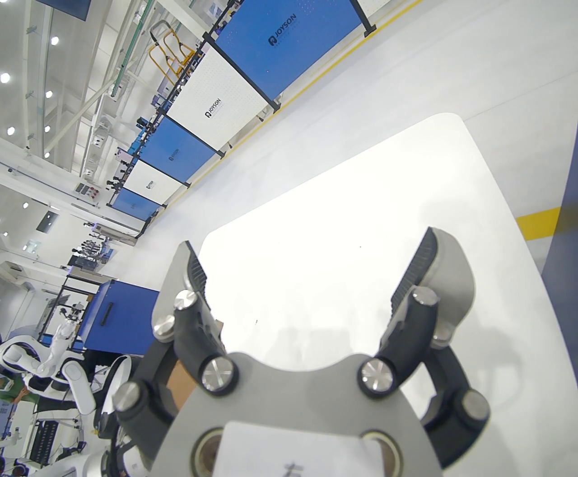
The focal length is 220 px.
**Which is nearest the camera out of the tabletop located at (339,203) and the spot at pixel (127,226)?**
The tabletop located at (339,203)

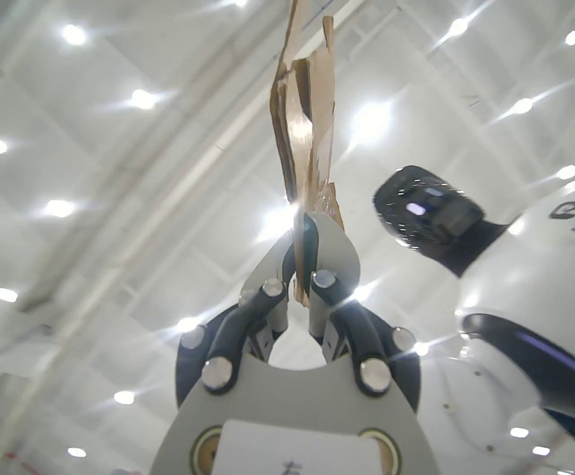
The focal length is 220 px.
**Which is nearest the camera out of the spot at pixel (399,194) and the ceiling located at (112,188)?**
The spot at pixel (399,194)

